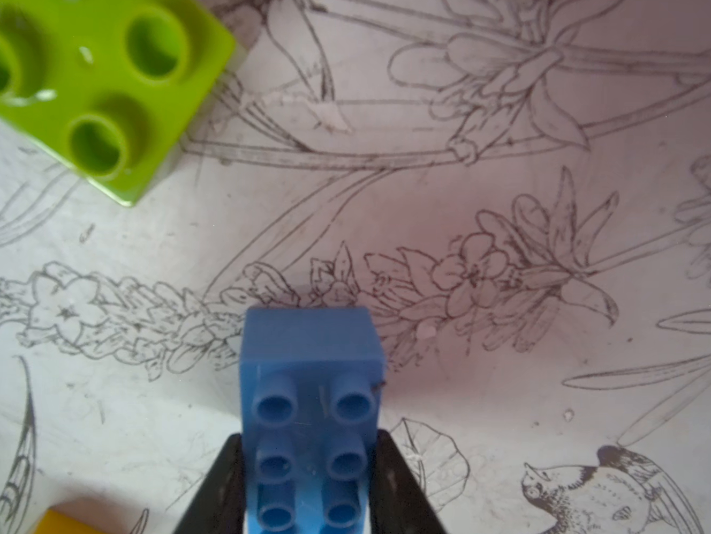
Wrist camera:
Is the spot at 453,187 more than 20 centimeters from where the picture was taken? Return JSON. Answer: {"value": false}
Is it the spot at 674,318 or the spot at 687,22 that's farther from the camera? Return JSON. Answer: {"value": "spot at 674,318"}
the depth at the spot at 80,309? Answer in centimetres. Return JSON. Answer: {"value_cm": 8.2}
